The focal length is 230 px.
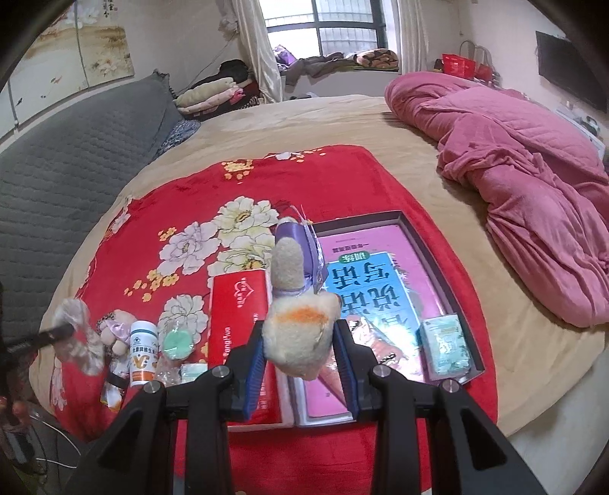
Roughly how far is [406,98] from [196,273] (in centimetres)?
96.2

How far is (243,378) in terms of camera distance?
0.249 feet

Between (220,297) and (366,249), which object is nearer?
(220,297)

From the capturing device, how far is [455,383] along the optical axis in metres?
0.064

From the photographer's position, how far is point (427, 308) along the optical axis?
0.288 metres

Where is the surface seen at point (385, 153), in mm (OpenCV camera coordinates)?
(259, -351, 635)

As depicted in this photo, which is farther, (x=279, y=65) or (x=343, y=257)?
(x=279, y=65)

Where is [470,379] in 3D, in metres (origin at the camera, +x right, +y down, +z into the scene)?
(0.189, 0.128, 0.188)

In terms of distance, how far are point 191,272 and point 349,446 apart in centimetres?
38.1

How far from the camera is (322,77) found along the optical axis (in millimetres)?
2076

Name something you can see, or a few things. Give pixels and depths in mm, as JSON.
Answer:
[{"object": "cream plush toy", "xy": [301, 335], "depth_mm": 107}]

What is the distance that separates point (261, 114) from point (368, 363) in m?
1.521

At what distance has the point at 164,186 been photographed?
63.9cm

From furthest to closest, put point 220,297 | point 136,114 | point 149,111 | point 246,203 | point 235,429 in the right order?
1. point 149,111
2. point 136,114
3. point 246,203
4. point 220,297
5. point 235,429

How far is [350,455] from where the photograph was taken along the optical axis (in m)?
0.188

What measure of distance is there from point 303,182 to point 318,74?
8.226 feet

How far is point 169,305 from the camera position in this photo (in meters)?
0.359

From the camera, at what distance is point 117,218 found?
0.618 meters
